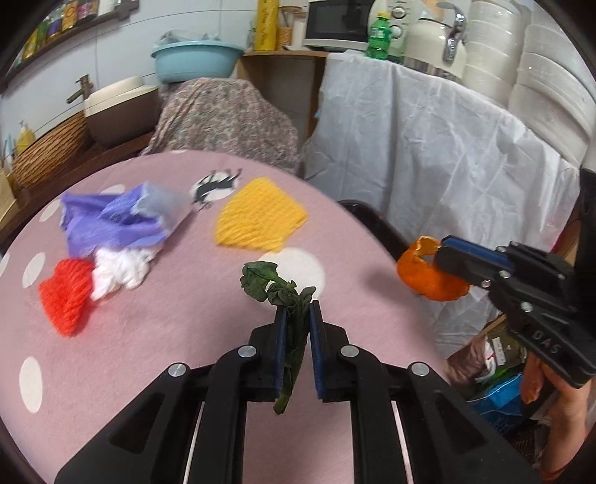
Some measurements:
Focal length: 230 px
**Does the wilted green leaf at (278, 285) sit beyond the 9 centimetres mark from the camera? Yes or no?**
yes

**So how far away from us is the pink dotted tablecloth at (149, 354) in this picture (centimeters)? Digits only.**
14.5

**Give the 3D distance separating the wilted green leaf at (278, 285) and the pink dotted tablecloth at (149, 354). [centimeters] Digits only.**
13.3

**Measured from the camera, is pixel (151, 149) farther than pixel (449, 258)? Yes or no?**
yes

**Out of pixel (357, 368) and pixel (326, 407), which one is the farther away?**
pixel (326, 407)

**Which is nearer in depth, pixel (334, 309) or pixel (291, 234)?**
pixel (334, 309)

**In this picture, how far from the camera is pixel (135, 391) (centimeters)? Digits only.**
12.1

